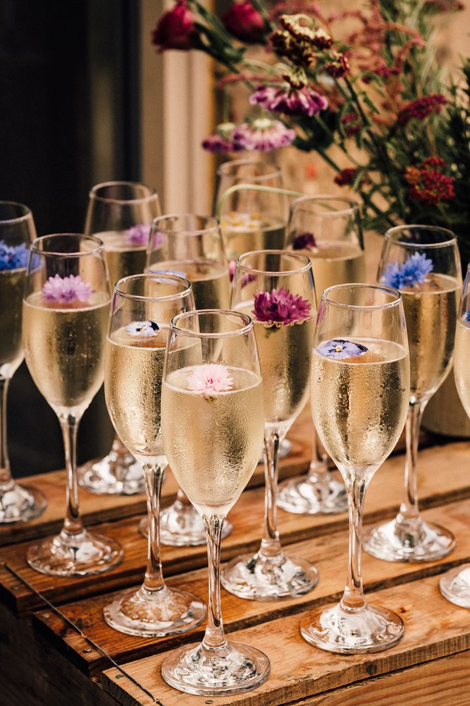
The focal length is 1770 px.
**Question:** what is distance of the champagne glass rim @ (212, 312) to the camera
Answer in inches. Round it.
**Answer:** 42 in

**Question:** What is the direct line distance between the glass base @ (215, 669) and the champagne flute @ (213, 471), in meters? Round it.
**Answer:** 0.13 m

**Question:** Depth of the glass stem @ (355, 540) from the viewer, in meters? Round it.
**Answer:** 1.12 m

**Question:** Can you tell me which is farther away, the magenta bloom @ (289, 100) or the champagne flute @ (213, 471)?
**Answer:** the magenta bloom

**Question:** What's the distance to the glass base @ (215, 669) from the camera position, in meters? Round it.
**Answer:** 1.07 m

